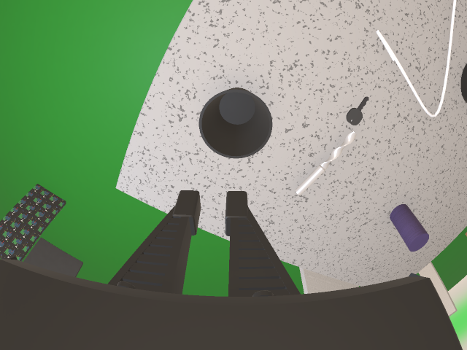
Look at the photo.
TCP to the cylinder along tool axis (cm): 15.3
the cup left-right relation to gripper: right
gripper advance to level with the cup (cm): 22.3
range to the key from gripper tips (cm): 28.8
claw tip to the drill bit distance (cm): 27.8
